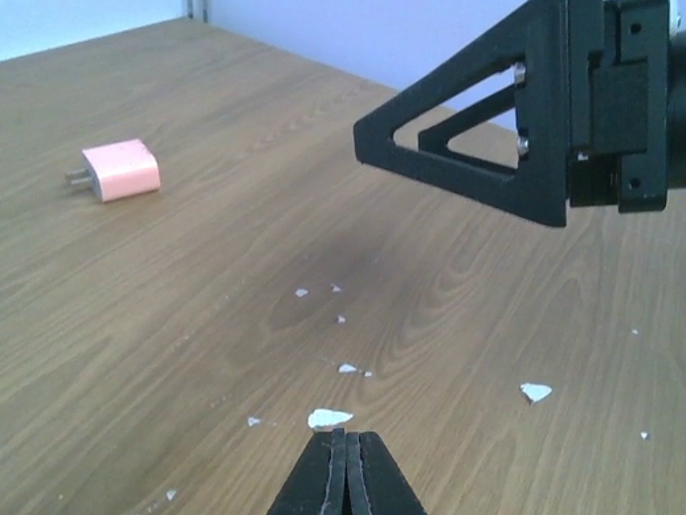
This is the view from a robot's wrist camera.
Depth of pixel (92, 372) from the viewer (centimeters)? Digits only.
26.3

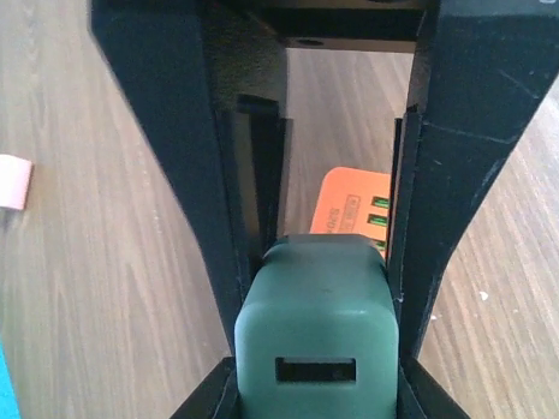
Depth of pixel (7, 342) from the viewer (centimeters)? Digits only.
39.5

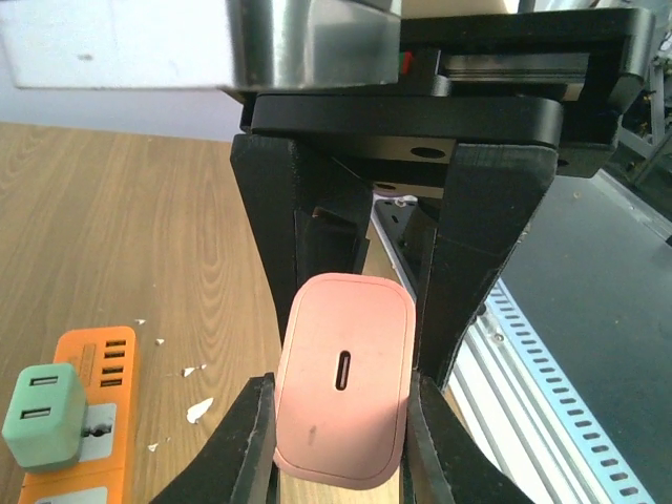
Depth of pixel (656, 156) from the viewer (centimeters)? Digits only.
311.4

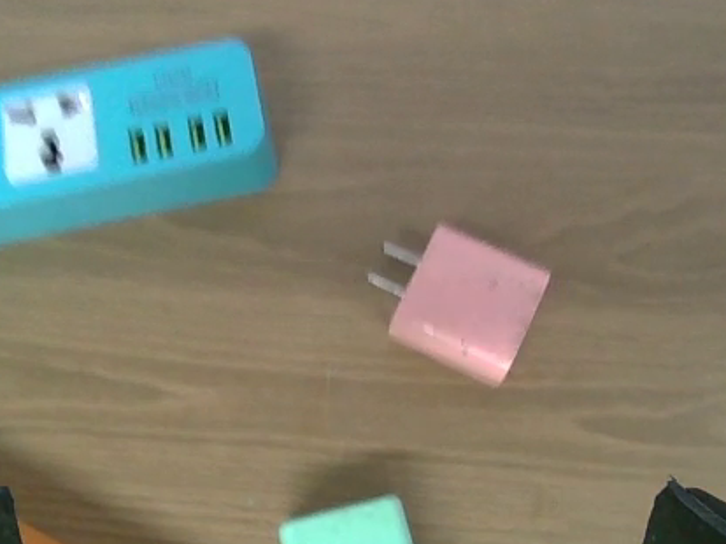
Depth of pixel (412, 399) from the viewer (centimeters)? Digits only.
24.7

